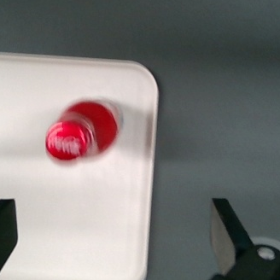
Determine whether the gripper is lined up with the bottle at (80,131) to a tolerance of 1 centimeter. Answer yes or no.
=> No.
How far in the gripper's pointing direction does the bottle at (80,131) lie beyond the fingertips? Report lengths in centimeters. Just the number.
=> 10.7
